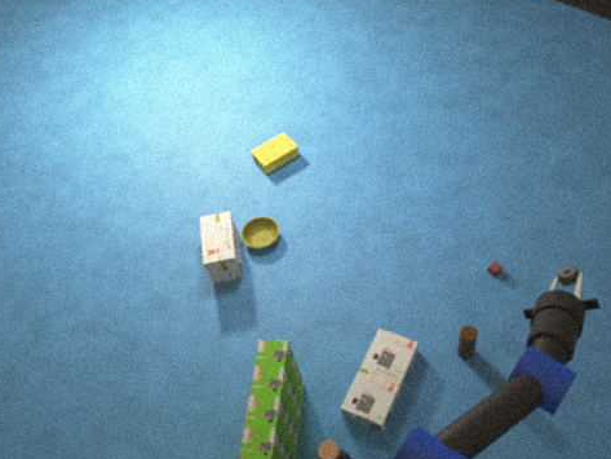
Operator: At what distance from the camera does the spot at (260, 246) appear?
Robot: ~1.46 metres
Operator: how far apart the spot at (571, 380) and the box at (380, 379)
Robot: ~0.41 metres
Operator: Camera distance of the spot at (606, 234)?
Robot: ~1.36 metres
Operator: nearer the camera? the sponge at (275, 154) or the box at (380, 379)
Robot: the box
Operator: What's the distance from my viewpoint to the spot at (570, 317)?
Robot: ~0.98 metres
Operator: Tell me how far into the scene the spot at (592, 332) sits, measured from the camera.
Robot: ~1.23 metres
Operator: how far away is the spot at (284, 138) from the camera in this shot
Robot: ~1.60 metres
